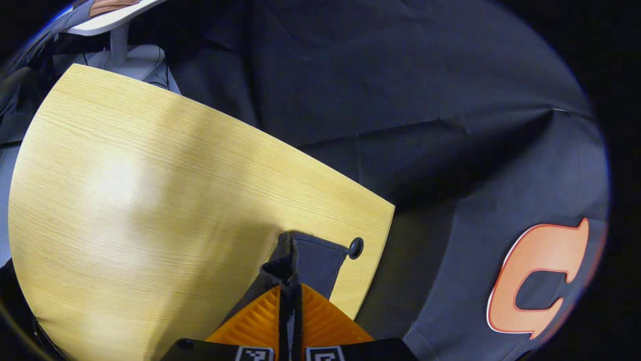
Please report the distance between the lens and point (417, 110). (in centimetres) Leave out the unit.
48.9
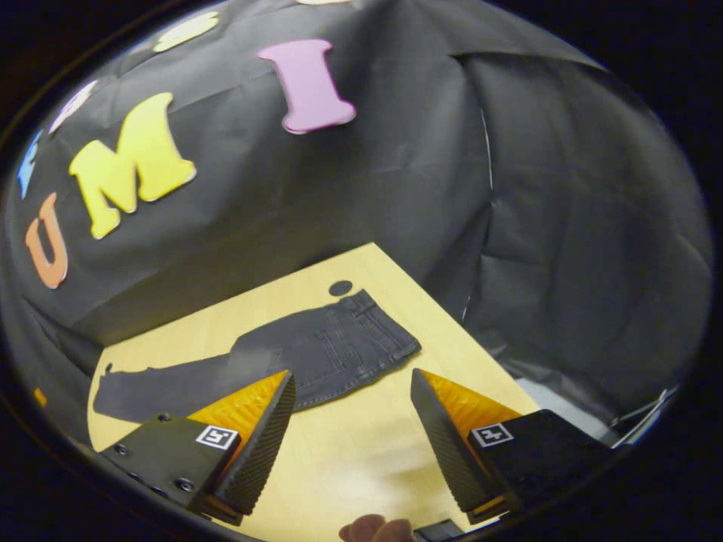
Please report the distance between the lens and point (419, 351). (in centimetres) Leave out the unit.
31.7
